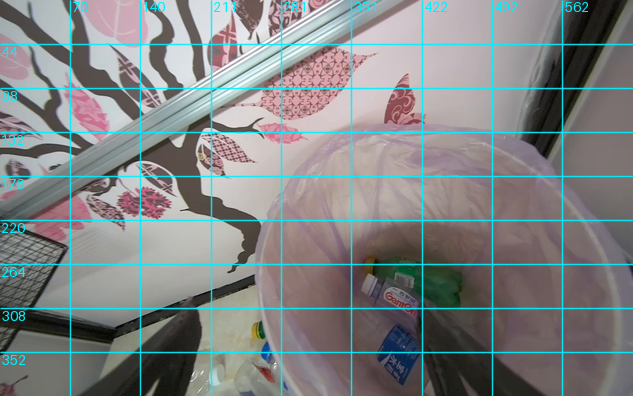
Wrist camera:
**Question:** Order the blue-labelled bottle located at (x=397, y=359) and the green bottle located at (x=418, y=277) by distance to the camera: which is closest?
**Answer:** blue-labelled bottle

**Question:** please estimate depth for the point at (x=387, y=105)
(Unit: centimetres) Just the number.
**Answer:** 36.7

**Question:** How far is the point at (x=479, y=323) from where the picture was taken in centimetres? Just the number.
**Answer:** 33.2

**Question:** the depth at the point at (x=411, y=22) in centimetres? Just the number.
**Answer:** 28.7

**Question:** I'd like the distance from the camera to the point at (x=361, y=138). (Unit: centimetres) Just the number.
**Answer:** 27.9

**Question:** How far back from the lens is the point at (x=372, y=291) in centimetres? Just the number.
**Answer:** 37.0

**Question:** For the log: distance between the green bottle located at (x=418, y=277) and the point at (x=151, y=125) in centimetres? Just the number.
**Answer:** 45.3

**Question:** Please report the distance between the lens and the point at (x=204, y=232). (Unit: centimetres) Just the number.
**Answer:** 49.4

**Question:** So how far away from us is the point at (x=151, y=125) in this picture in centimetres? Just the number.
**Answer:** 28.1

